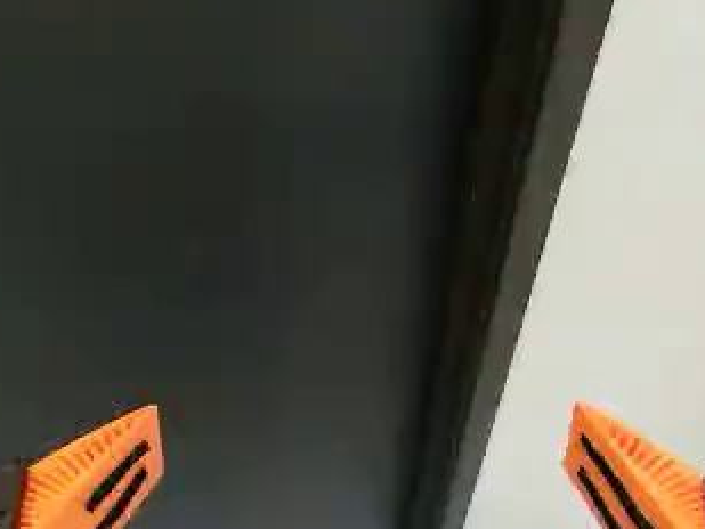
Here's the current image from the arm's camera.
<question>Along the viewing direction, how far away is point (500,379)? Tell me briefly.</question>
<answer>Point (500,379) lies at roughly 58.7 centimeters from the camera.</answer>
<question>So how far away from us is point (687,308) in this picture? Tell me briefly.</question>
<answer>The distance from the camera to point (687,308) is 60.4 centimeters.</answer>
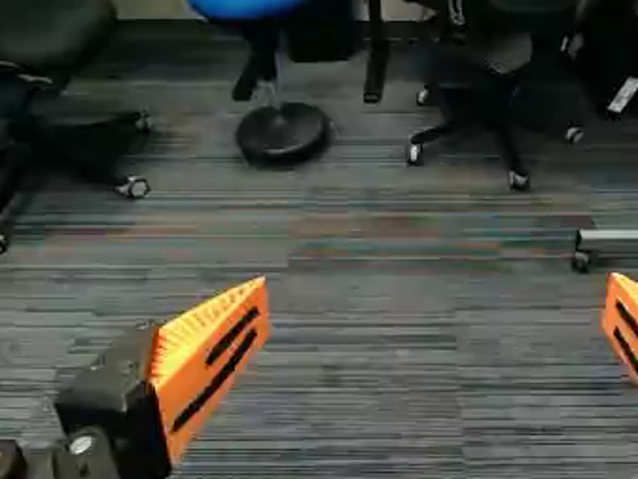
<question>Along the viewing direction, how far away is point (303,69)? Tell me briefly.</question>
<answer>Point (303,69) lies at roughly 213.0 centimeters from the camera.</answer>
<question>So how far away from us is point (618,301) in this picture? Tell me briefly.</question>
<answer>The distance from the camera to point (618,301) is 15.5 centimeters.</answer>
